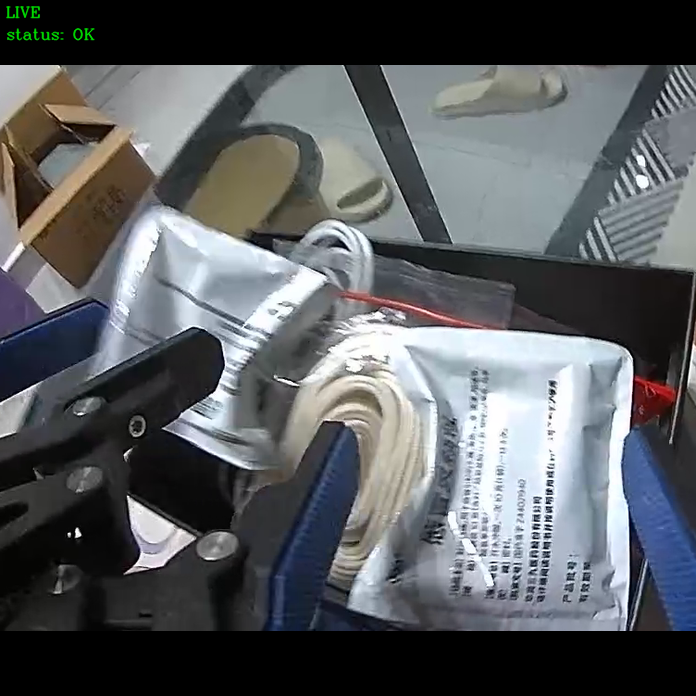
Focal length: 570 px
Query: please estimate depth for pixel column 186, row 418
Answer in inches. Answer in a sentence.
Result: Pixel column 186, row 418 is at a depth of 7.0 inches.
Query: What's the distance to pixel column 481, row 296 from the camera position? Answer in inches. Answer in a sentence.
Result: Relative to the camera, pixel column 481, row 296 sits at a depth of 6.4 inches.
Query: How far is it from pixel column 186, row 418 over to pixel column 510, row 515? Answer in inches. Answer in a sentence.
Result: The distance of pixel column 186, row 418 from pixel column 510, row 515 is about 4.1 inches.
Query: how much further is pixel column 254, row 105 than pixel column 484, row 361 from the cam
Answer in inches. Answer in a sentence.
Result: The depth of pixel column 254, row 105 minus the depth of pixel column 484, row 361 comes out to 14.2 inches.
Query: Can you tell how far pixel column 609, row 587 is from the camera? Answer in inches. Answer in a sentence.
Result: Pixel column 609, row 587 has a depth from the camera of 4.8 inches.
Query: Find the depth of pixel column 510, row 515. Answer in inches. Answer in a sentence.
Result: The distance between the lens and pixel column 510, row 515 is 5.2 inches.
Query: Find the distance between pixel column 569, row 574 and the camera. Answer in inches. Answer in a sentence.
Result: By my estimate, pixel column 569, row 574 is 4.9 inches from the camera.
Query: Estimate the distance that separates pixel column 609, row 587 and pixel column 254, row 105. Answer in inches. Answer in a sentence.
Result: Taking depth into account, pixel column 609, row 587 and pixel column 254, row 105 are 20.1 inches apart.
